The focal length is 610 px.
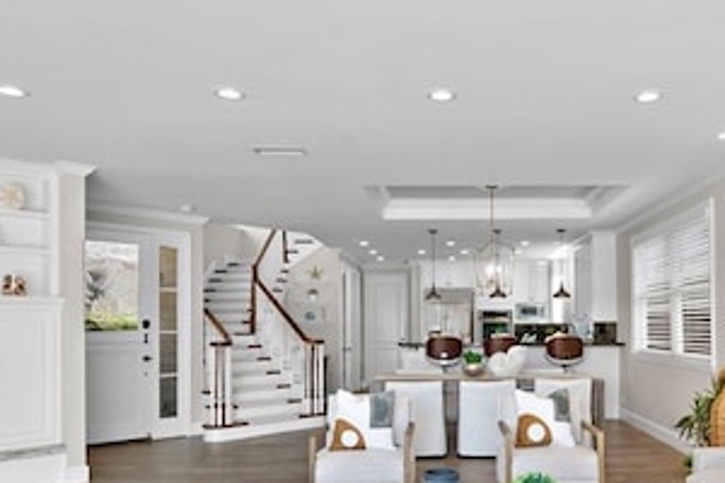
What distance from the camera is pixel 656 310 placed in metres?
6.48

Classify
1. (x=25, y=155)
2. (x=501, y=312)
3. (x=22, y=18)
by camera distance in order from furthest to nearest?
1. (x=501, y=312)
2. (x=25, y=155)
3. (x=22, y=18)

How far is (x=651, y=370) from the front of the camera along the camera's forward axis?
6.38 metres

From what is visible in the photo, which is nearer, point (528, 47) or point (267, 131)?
point (528, 47)

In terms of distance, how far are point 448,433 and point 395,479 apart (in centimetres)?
231

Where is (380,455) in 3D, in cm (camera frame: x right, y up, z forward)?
(15, -149, 405)

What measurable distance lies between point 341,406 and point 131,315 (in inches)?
151

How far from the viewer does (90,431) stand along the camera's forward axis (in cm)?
695

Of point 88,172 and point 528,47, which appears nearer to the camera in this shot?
point 528,47

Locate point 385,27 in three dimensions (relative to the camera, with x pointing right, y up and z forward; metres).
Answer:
(0.14, 0.93, 2.89)

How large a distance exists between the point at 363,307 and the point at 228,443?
18.2 ft

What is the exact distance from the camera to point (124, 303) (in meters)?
7.37

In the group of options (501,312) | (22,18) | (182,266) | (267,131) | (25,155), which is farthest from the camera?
(501,312)

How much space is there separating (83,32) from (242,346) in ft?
20.6

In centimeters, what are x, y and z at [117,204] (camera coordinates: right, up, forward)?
(-253, 32, 715)

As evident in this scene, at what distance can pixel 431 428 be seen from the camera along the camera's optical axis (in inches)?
213

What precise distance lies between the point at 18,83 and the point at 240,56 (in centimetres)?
139

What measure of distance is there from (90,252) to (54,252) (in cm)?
180

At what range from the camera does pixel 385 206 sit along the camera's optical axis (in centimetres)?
738

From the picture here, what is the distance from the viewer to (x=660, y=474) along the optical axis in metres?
4.56

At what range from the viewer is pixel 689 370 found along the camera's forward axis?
17.8 feet

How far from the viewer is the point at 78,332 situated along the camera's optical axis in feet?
18.1
